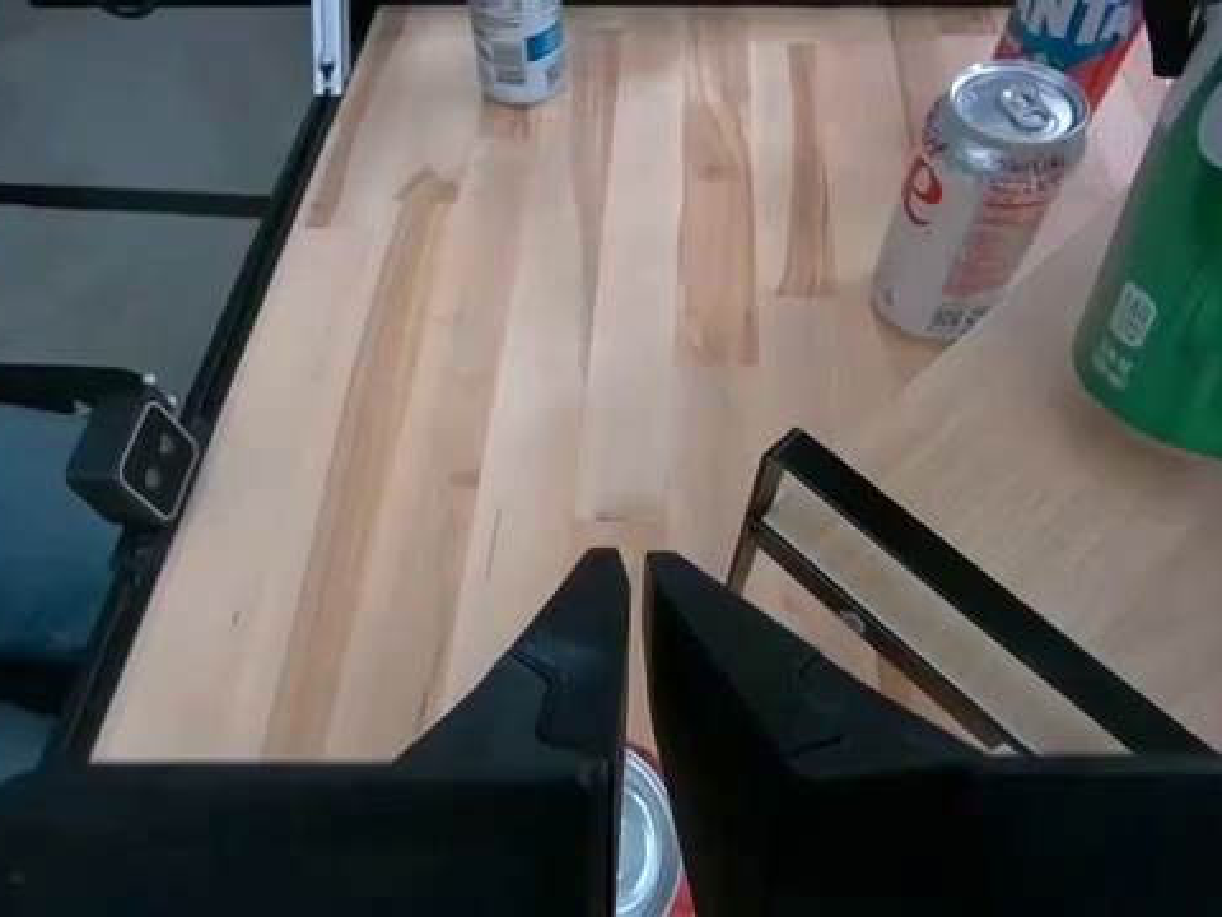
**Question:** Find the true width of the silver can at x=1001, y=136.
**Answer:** 0.059 metres

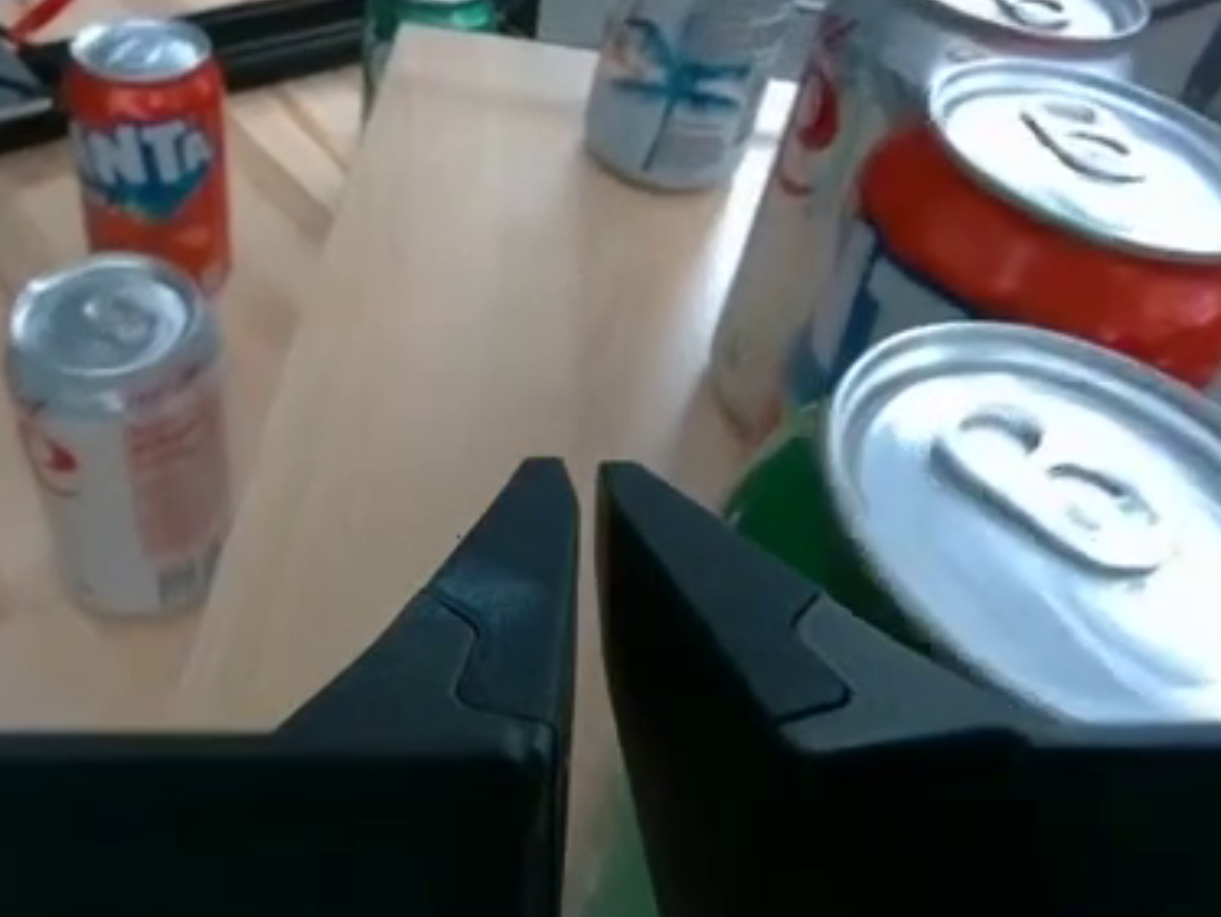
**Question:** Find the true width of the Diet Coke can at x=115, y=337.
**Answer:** 0.058 metres

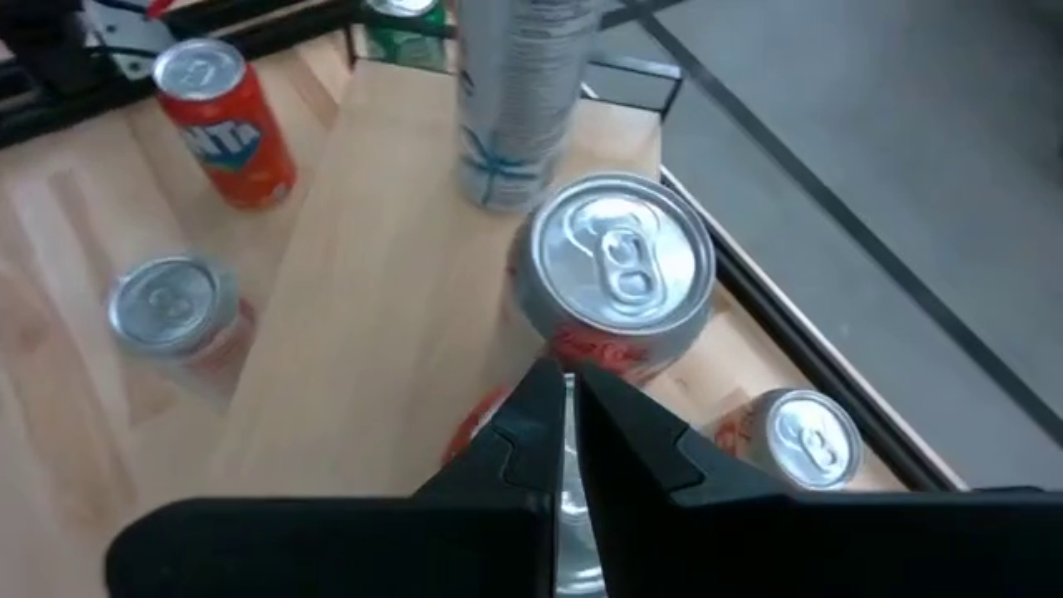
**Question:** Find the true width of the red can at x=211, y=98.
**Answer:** 0.061 metres

